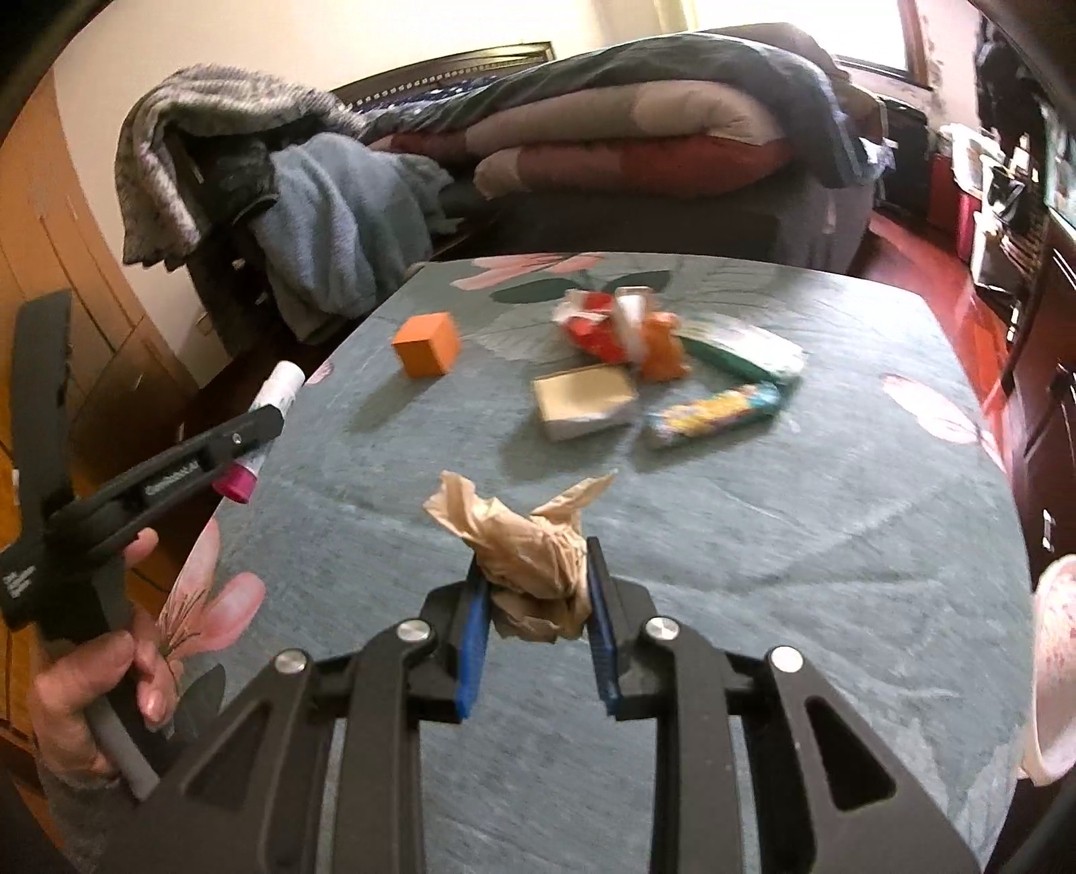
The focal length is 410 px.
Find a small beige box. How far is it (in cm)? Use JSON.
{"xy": [586, 404], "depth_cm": 22.5}
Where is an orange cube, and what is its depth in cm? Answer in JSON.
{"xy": [428, 345], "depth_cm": 28.5}
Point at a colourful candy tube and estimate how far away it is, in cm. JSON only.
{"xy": [713, 411], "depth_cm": 21.0}
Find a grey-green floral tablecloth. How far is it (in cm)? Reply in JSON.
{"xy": [774, 538], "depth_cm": 16.6}
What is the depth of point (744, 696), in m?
0.063
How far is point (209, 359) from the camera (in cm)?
156.5
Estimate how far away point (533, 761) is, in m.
0.129
